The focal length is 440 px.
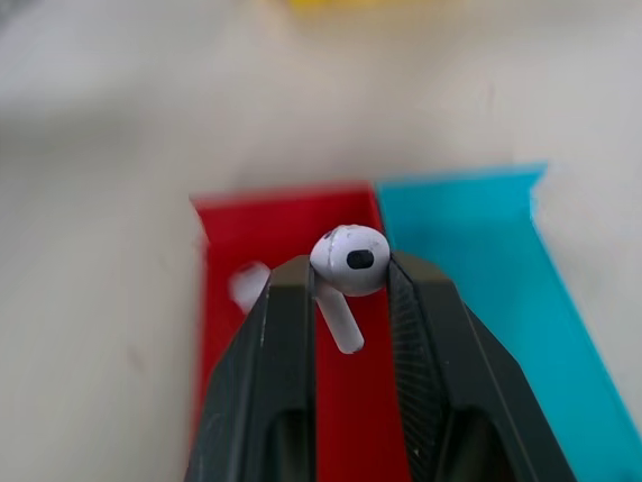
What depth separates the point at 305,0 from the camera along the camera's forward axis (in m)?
0.336

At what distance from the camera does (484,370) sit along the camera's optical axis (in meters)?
0.063

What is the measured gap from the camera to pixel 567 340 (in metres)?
0.172

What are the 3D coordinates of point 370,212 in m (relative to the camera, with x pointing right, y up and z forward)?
(0.020, 0.011, 0.178)

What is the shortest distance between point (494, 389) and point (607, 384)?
0.444 ft

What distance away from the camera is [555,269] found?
0.190 metres

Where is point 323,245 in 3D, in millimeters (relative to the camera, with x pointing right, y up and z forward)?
(1, -1, 100)

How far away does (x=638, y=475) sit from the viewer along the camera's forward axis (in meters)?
0.146

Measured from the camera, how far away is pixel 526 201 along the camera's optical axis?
0.199 metres

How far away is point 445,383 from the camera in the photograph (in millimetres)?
61

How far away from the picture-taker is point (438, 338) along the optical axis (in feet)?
0.215

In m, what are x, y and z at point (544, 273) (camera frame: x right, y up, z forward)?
(0.096, -0.014, 0.188)

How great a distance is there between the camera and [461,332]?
0.219ft
